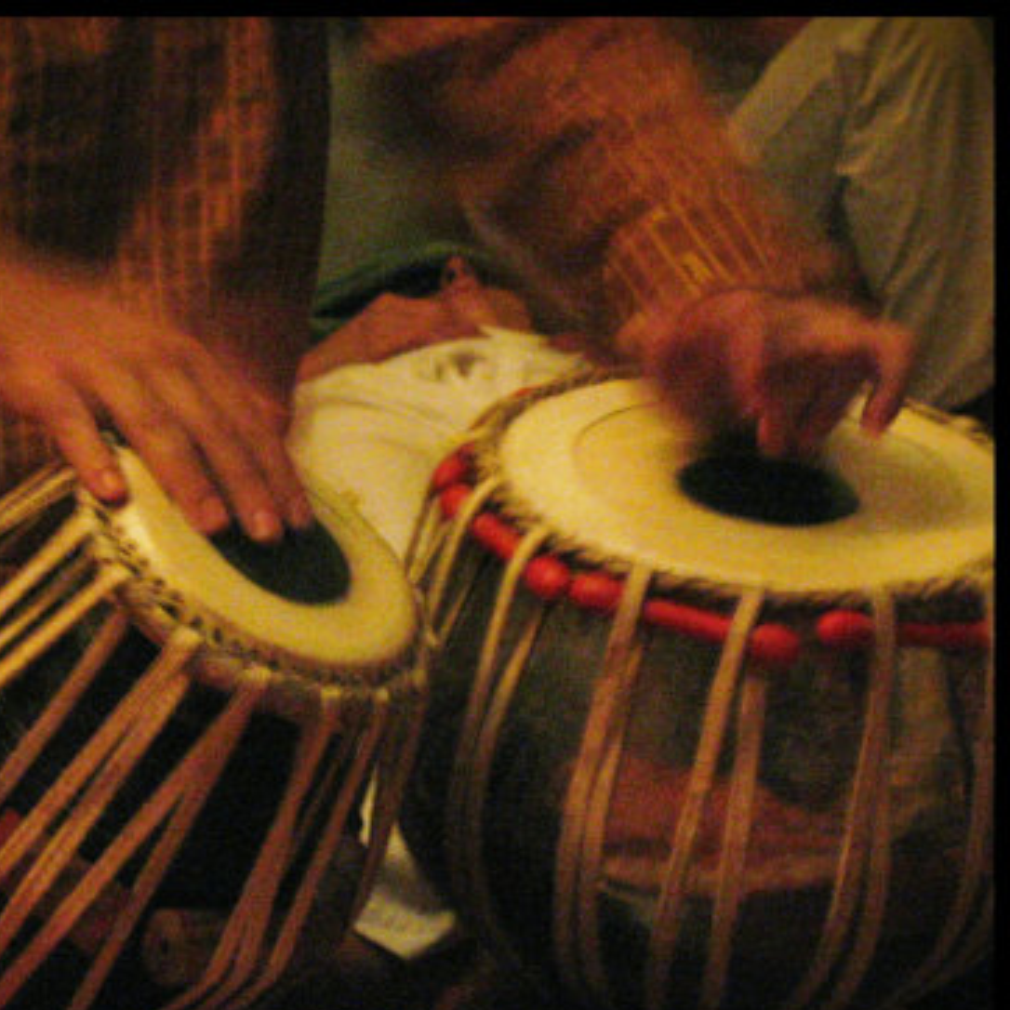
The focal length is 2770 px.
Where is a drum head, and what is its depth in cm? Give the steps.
Location: (696, 539)
Edge pixels: (500, 461), (991, 523)
Span in pixels = sqrt((991 - 500)^2 + (523 - 461)^2) = 495 px
Physical span ≈ 20.2 cm
Distance = focal length * physical span / span in pixels = 2770 * 20.2 / 495 = 113.0 cm
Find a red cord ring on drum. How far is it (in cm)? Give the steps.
Location: (673, 612)
Edge pixels: (445, 517), (986, 645)
Span in pixels = sqrt((986 - 445)^2 + (645 - 517)^2) = 556 px
Physical span ≈ 22.1 cm
Distance = focal length * physical span / span in pixels = 2770 * 22.1 / 556 = 110.1 cm
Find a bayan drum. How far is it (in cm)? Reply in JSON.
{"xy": [710, 715], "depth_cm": 109.5}
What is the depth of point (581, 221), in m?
1.26
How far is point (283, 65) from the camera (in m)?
1.43
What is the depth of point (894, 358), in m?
1.10
